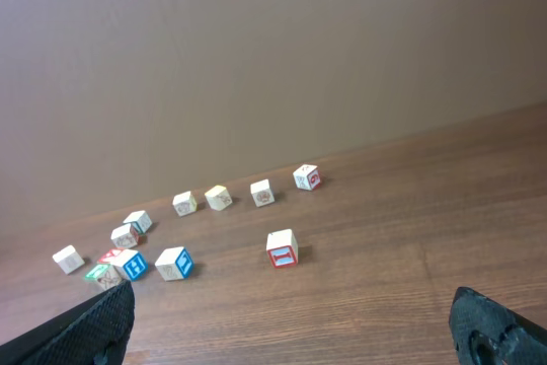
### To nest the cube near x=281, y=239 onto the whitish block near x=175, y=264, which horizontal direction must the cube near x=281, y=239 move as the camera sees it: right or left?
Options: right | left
left

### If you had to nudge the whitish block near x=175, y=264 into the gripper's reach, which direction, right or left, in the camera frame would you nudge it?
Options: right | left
right

